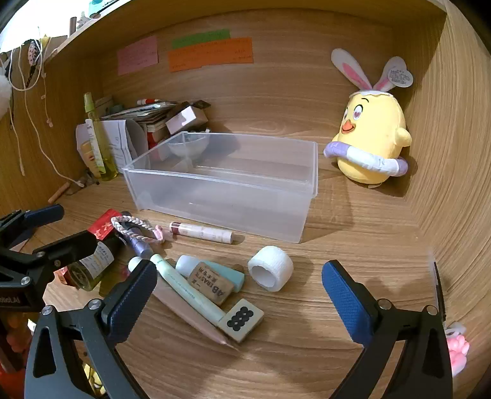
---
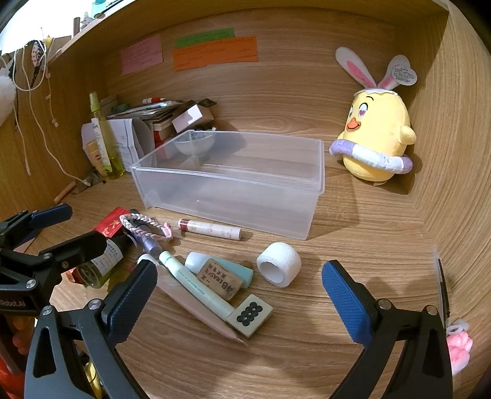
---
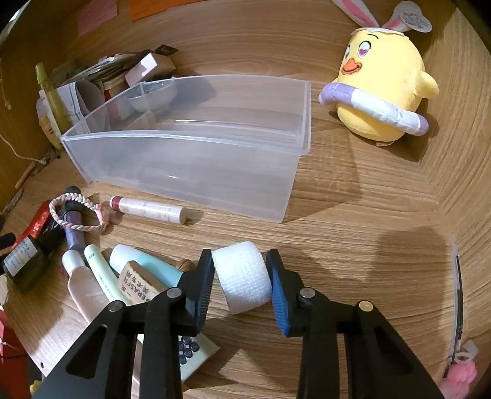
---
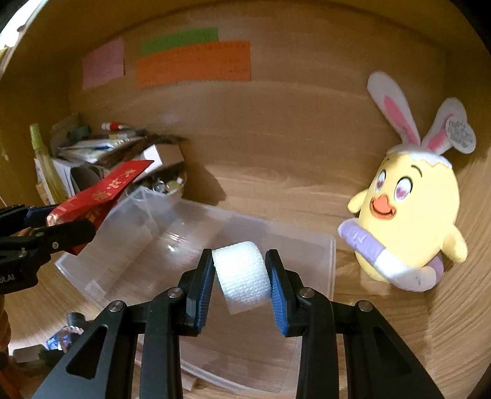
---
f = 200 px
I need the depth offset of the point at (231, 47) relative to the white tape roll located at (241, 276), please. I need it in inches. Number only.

5.1

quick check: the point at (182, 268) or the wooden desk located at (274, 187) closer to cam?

point at (182, 268)

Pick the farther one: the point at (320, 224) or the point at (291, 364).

point at (320, 224)

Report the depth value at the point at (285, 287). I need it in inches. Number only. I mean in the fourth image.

3.1

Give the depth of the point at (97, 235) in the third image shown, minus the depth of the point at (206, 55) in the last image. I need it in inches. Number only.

-3.3

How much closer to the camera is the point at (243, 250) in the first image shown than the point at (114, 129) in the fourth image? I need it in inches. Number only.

3.5

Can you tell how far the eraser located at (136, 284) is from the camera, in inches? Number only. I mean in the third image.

3.9

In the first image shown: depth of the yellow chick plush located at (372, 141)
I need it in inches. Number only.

9.9

